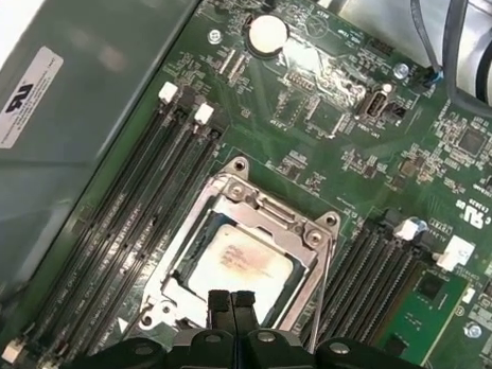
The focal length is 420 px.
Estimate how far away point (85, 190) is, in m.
0.226
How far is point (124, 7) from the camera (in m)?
0.141
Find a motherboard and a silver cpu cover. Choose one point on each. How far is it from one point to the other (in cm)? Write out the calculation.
Motherboard: pixel (291, 161), depth ≈ 22.1 cm
Silver cpu cover: pixel (242, 239), depth ≈ 21.1 cm
Offset across the image ≈ 4.7 cm
Depth offset = 22.1 − 21.1 = 1.0 cm
Total distance = √(offset across the image² + depth offset²) = √(4.7² + 1.0²) = 4.8 cm
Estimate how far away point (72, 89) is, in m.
0.139
